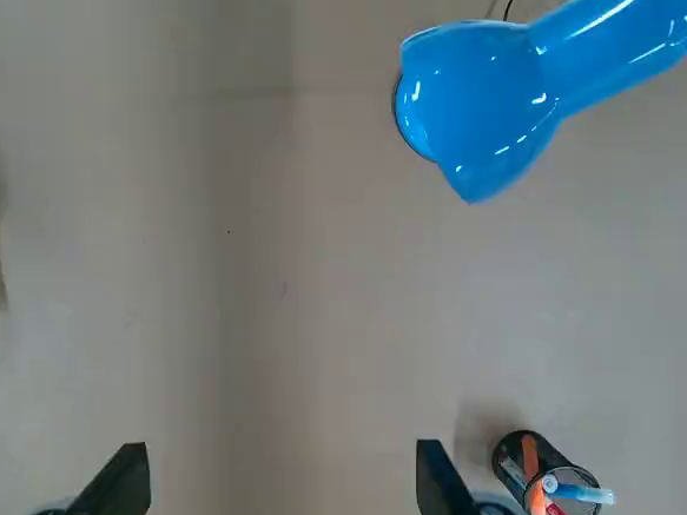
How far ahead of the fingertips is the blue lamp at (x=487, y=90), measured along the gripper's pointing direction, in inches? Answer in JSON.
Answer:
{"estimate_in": 3.7}
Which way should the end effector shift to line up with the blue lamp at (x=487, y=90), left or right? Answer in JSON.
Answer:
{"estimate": "right"}
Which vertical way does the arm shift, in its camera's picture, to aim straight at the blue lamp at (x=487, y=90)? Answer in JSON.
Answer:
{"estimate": "up"}
